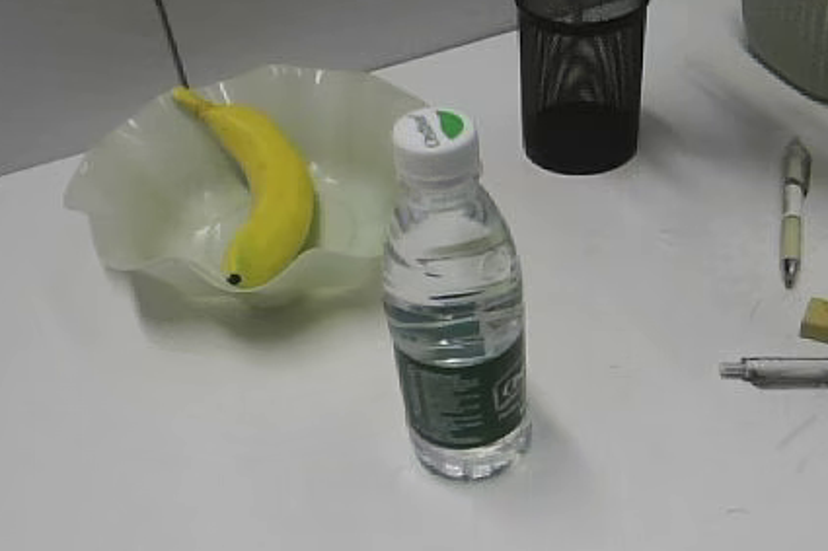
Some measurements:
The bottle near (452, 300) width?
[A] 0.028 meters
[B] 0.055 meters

[B] 0.055 meters

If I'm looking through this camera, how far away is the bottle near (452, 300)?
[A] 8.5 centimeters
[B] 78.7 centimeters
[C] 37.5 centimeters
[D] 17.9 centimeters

[C] 37.5 centimeters

